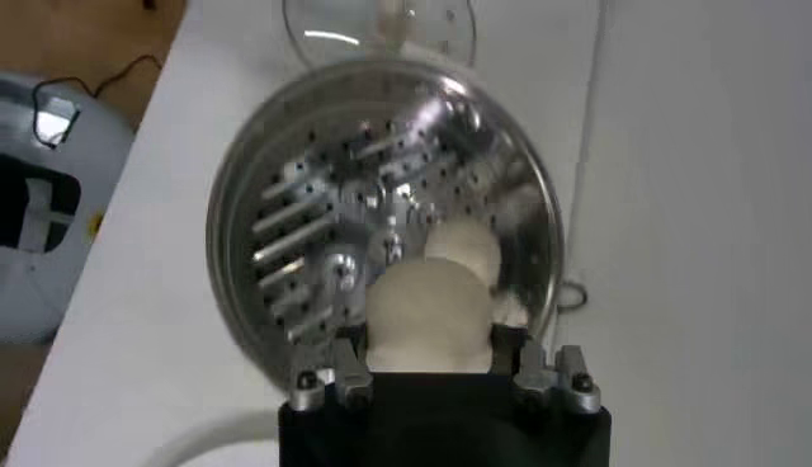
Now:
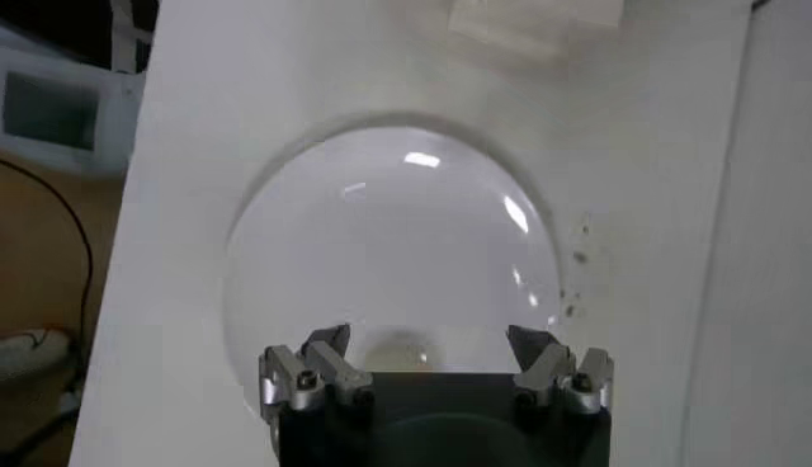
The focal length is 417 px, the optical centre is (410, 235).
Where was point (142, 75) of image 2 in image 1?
[50, 254]
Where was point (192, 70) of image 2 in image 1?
[80, 382]
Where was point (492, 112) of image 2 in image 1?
hidden
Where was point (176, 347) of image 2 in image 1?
out of view
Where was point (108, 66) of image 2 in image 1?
[13, 245]
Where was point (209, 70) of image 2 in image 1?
[98, 381]
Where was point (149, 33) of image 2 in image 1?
[65, 214]
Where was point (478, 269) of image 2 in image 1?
out of view
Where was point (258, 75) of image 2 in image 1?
[143, 384]
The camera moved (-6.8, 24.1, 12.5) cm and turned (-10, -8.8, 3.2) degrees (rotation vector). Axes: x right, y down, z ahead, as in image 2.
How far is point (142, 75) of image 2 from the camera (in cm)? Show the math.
In image 1: (50, 254)
Lens distortion: small
Without the rotation = (50, 254) rotated by (10, 8.8, -3.2) degrees = (148, 199)
Parallax in y = 199 - 75 = 124 px
Pixels from centre = 199 - 235 = -36 px
Depth = (focal length * move down - pixels from centre * move ahead) / parallax = (417 * 24.1 - (-36) * 12.5) / 124 = (10049.7 - (-450)) / 124 = 10499.7 / 124 = 84.7 cm
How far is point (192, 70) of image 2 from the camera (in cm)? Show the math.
In image 1: (80, 382)
Lens distortion: small
Without the rotation = (80, 382) rotated by (10, 8.8, -3.2) degrees = (190, 308)
Parallax in y = 308 - 70 = 238 px
Pixels from centre = 308 - 235 = 73 px
Depth = (focal length * move down - pixels from centre * move ahead) / parallax = (417 * 24.1 - 73 * 12.5) / 238 = (10049.7 - 912.5) / 238 = 9137.2 / 238 = 38.4 cm
